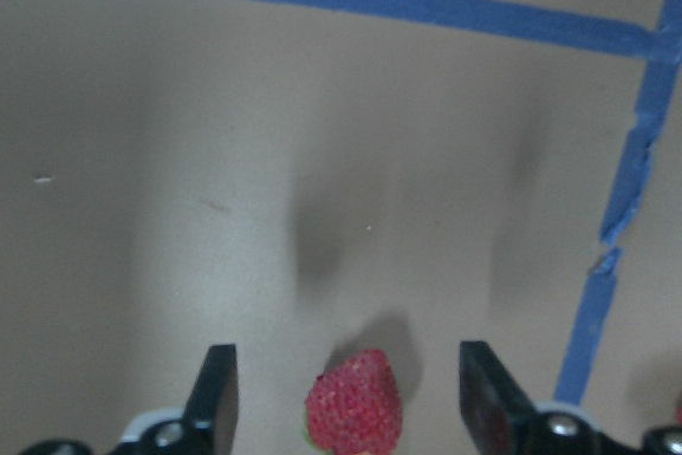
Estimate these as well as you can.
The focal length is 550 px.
Query: In gripper terms, how much left/right and up/down until the tool tip points at the strawberry seen at (352, 402)? Use millimeters. Use a full sentence.
Result: Before approaching the strawberry seen at (352, 402), the arm must first move 3 mm to the right and 16 mm down.
Query: please estimate depth for the strawberry seen at (352, 402)
Use millimeters. Use a full sentence.
Result: Seen from the camera, the strawberry seen at (352, 402) lies at a depth of 174 mm.
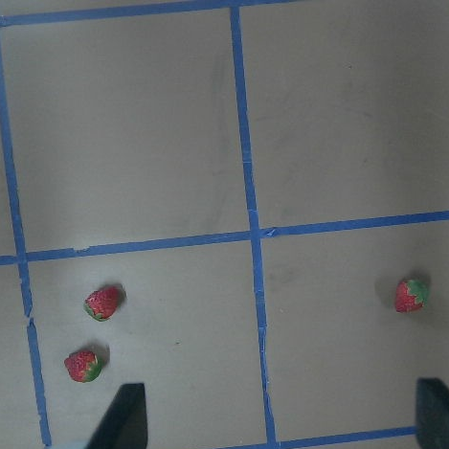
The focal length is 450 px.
Query: please estimate depth for the strawberry seen at (412, 292)
Use millimeters. Use a full sentence.
Result: Seen from the camera, the strawberry seen at (412, 292) lies at a depth of 456 mm.
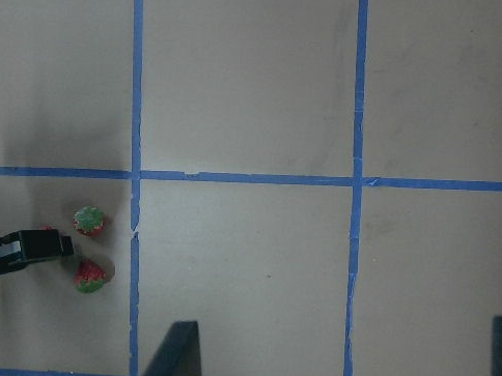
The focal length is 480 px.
Query: please estimate depth for the strawberry seen at (89, 279)
Use millimeters. Use a full sentence.
Result: Seen from the camera, the strawberry seen at (89, 279) lies at a depth of 518 mm.
